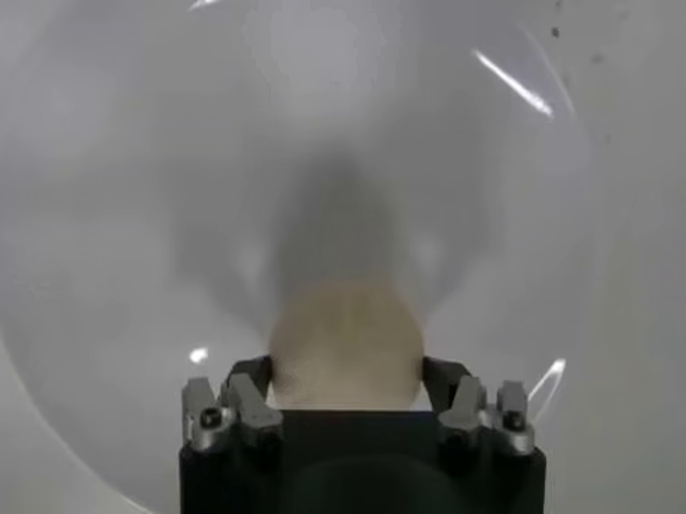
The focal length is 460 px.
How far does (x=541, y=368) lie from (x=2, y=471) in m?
0.294

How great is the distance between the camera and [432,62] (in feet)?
0.812

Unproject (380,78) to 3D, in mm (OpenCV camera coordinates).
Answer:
(20, -96, 247)

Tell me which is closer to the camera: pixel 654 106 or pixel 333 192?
pixel 333 192

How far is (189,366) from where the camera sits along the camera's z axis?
235 millimetres

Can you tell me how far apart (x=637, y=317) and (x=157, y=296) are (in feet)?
0.903

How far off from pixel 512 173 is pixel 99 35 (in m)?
0.223

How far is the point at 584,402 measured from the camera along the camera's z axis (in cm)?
27.2

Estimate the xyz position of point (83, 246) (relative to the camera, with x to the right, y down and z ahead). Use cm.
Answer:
(-13.1, -0.5, 22.5)

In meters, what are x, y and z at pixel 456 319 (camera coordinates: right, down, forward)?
(0.063, 0.035, 0.258)

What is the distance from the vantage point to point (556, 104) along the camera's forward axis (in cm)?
25.8

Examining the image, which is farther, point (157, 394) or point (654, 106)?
point (654, 106)

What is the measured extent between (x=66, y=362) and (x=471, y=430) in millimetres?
194

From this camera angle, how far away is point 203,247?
23.6cm

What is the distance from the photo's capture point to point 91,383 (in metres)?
0.223

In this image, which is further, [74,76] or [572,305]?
[572,305]

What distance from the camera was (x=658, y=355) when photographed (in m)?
0.282

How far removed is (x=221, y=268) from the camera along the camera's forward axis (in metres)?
0.238

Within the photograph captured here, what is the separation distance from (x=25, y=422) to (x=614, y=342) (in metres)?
0.328

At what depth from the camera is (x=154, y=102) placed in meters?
0.227

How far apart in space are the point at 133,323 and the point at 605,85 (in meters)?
0.299
